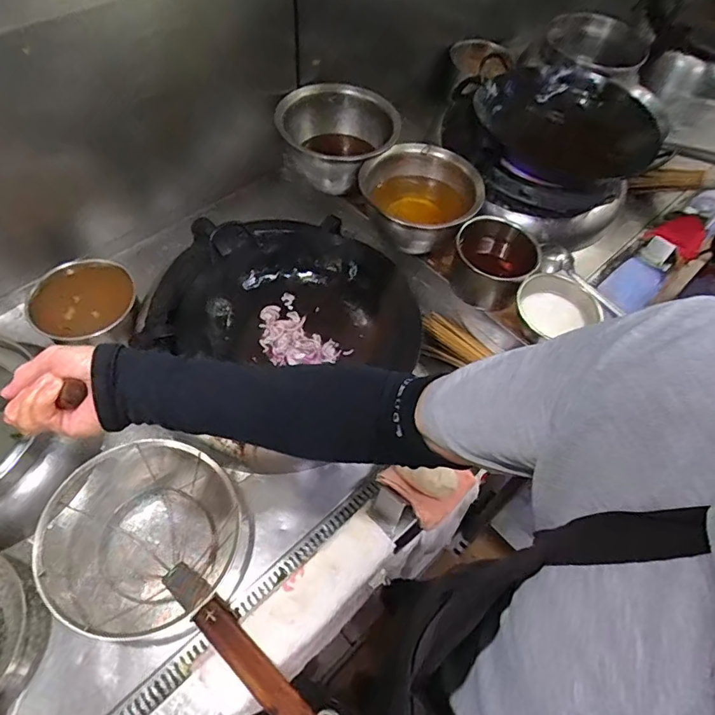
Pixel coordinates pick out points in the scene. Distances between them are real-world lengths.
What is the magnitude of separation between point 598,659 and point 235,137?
1.325 metres

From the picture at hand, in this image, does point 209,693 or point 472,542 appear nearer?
point 209,693

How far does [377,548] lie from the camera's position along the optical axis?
29.87 inches

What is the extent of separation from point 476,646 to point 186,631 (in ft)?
1.802

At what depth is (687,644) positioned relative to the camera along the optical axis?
0.222 meters

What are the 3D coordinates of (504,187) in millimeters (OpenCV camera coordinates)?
(340, -393, 1130)

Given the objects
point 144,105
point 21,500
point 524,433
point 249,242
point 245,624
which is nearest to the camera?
point 524,433

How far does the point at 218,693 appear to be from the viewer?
0.665m

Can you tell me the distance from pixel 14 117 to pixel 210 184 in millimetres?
447

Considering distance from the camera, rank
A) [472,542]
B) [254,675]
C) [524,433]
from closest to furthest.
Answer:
[524,433] < [254,675] < [472,542]

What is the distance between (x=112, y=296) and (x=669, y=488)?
3.177 ft

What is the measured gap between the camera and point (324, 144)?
4.240ft

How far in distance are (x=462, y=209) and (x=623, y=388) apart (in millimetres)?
962

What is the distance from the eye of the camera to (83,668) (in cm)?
73.7

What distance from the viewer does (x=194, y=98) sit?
114.7cm

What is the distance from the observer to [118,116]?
1112 millimetres

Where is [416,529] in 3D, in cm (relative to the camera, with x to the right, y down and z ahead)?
(9.9, 28.6, 81.4)

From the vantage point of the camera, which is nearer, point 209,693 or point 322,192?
point 209,693

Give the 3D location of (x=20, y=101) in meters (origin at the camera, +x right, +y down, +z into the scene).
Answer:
(-0.675, -0.513, 0.981)

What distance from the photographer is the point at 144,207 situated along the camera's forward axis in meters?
1.271

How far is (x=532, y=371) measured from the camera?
1.108 feet

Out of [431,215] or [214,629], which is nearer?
[214,629]

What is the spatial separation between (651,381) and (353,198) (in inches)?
40.33
